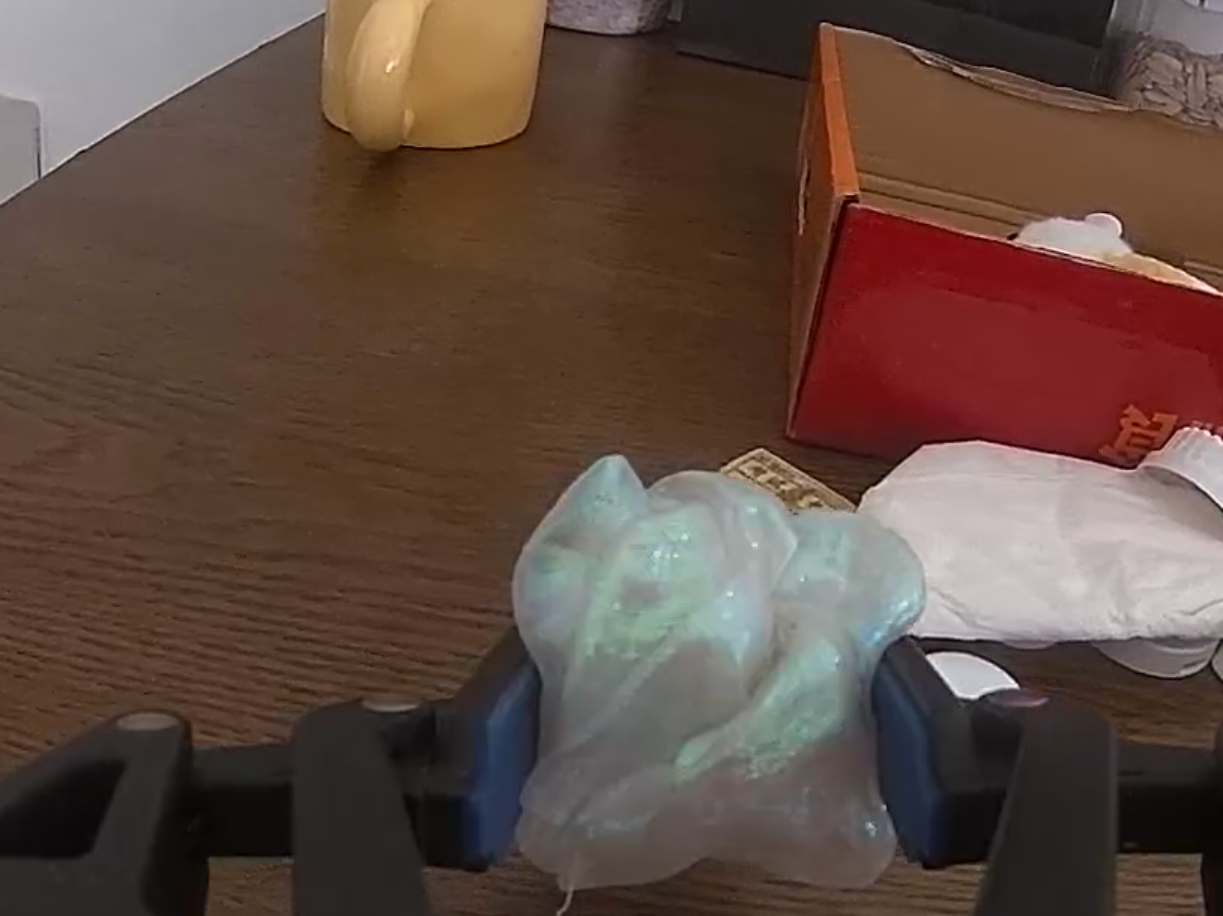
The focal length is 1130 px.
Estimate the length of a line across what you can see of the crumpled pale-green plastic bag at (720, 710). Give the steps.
Actual span ~ 4.9 cm
Edges: (716, 471), (723, 863)
Apparent span = sqrt((723 - 716)**2 + (863 - 471)**2) = 392 px
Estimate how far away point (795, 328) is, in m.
0.336
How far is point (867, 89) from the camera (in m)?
0.482
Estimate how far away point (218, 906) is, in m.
0.158
